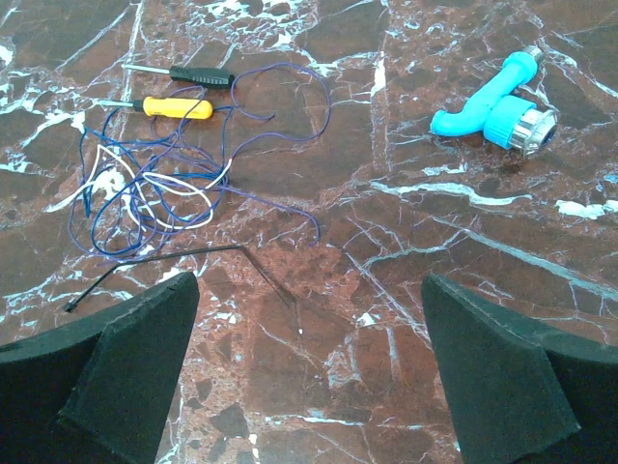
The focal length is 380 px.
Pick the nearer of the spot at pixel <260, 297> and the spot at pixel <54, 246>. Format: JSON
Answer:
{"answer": "spot at pixel <260, 297>"}
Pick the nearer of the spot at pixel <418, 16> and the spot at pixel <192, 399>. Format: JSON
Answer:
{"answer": "spot at pixel <192, 399>"}
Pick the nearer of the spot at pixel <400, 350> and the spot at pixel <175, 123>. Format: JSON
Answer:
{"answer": "spot at pixel <400, 350>"}
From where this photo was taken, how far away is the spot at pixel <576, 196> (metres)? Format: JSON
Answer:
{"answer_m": 0.289}
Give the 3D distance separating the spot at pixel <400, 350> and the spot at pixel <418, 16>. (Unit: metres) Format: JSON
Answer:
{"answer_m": 0.323}
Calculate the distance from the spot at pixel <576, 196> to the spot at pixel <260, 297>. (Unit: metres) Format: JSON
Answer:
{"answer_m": 0.260}
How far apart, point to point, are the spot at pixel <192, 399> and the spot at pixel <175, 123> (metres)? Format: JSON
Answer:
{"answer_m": 0.265}
